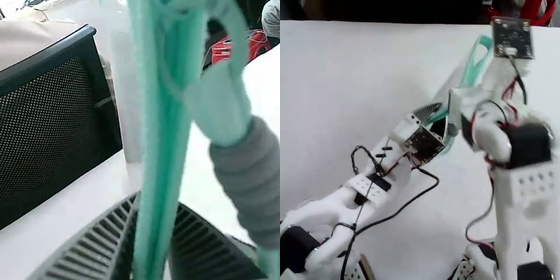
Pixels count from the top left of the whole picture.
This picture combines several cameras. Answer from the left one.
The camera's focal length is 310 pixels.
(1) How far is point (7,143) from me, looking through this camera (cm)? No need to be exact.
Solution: 44 centimeters
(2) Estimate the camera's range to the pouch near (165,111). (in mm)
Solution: 78 millimeters
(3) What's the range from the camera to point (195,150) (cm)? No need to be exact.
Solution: 38 centimeters
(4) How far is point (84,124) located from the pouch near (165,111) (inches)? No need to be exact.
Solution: 17 inches
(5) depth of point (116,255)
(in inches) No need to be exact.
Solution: 4 inches
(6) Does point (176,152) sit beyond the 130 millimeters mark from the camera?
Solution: no
